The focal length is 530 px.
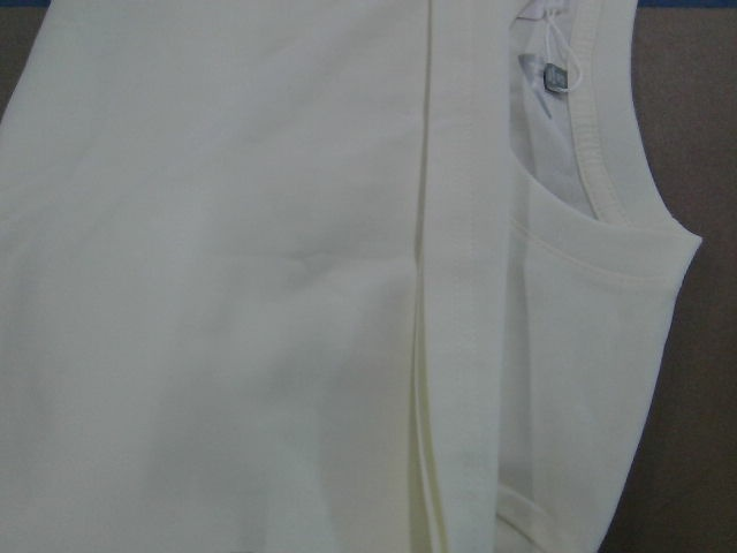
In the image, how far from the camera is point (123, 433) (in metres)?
0.219

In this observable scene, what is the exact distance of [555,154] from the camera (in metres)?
0.240

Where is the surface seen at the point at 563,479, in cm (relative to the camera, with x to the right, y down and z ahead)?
(7.0, 7.4, 19.3)

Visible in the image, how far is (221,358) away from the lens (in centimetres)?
22.7

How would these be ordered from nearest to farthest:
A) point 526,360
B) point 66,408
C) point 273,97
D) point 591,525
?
point 591,525 → point 526,360 → point 66,408 → point 273,97

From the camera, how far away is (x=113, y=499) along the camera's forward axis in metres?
0.210

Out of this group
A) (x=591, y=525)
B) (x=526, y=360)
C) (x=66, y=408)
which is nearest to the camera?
(x=591, y=525)

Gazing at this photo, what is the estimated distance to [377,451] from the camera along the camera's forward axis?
206 millimetres

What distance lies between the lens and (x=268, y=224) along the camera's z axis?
24.8 cm

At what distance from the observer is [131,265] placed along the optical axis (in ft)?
0.823

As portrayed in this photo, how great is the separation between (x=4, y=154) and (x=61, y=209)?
5.7cm

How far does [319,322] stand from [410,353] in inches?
1.63

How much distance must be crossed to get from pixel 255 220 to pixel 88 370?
0.324 ft

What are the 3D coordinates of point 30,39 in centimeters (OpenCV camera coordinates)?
(-20.8, -14.4, 32.4)

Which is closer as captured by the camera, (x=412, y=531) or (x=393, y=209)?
(x=412, y=531)

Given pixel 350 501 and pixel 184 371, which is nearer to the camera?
pixel 350 501

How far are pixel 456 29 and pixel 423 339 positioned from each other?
0.162 m

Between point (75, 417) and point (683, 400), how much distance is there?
0.245m

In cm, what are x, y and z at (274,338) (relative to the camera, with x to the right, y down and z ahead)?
(-4.1, 2.7, 22.8)

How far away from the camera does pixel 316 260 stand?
9.36 inches

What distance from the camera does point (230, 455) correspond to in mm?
211

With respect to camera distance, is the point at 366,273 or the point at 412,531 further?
the point at 366,273

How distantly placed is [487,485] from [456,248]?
0.315 feet
